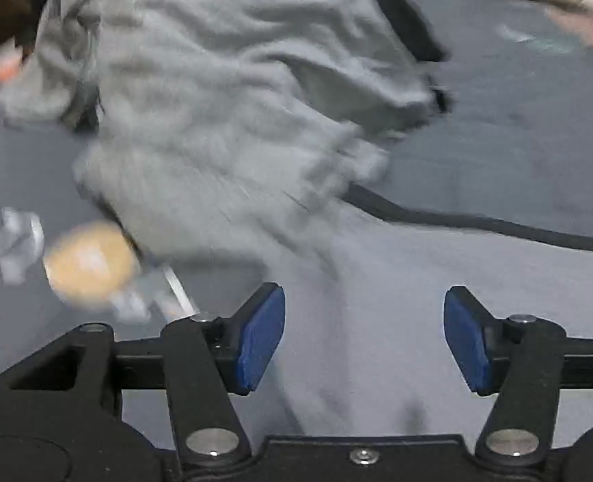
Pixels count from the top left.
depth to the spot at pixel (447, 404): 23.4 centimeters
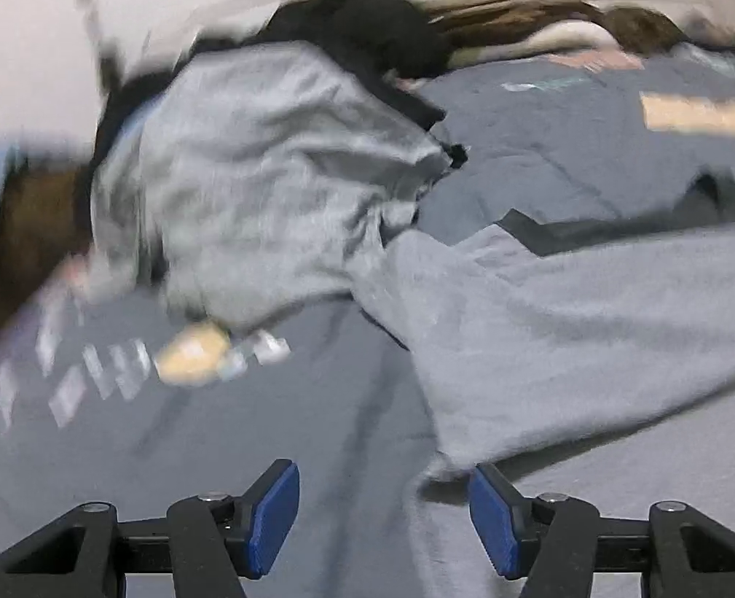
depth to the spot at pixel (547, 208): 46.1 centimeters
